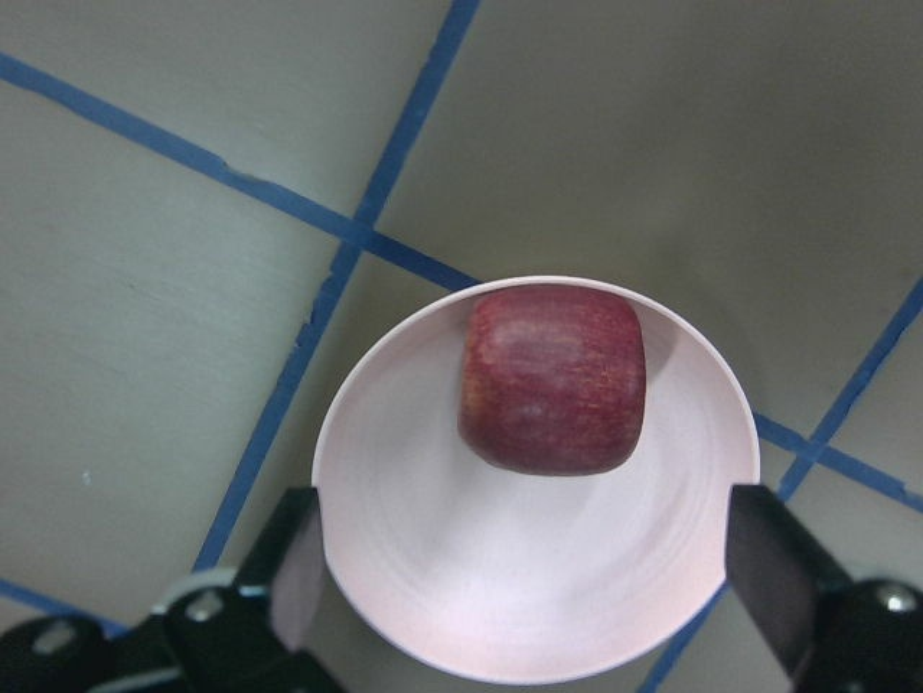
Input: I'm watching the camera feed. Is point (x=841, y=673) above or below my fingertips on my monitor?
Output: Below
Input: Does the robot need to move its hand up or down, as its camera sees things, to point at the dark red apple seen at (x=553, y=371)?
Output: Up
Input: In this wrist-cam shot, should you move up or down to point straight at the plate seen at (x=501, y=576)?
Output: Down
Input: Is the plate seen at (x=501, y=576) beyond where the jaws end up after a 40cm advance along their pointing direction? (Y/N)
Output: N
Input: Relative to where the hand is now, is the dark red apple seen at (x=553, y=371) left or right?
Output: Right
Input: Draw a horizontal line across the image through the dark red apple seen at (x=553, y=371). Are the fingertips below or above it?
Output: Below
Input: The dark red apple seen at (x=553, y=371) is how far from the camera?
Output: Around 23.2cm
